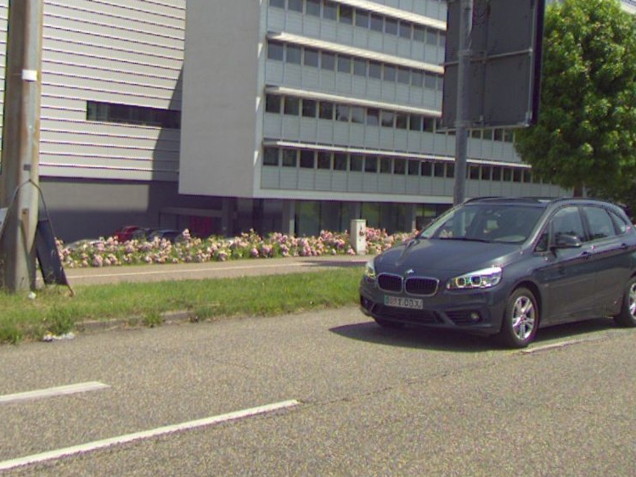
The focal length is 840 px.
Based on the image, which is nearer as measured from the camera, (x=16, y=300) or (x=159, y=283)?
(x=16, y=300)

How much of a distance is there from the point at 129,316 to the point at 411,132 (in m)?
59.5

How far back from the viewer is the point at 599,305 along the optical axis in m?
10.6

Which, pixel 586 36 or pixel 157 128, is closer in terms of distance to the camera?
pixel 586 36

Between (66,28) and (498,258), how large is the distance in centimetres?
5880

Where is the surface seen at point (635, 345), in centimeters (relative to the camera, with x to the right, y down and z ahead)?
(319, 104, 957)

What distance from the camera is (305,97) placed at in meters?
57.7

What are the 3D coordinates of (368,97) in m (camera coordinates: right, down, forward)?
(3.50, -10.02, 63.14)

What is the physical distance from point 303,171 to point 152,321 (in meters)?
49.1

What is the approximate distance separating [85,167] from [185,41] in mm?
13171

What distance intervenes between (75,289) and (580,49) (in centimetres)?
2300

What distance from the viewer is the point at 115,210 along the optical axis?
6694 cm

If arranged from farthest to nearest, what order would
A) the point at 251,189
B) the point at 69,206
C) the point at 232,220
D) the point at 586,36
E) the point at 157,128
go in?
the point at 232,220
the point at 157,128
the point at 69,206
the point at 251,189
the point at 586,36

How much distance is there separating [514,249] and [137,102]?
61.5 m

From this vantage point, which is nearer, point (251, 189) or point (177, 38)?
point (251, 189)

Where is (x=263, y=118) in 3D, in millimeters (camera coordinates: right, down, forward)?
(-3612, -7547, 55137)

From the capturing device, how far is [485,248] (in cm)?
959

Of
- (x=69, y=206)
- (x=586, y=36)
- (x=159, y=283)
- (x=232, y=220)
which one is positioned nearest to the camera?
(x=159, y=283)

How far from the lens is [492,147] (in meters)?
76.7

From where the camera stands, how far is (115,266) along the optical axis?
15309 millimetres

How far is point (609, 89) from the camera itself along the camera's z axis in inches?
1240

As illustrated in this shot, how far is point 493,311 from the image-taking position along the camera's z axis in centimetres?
910

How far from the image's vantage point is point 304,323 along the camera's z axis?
10.1 m
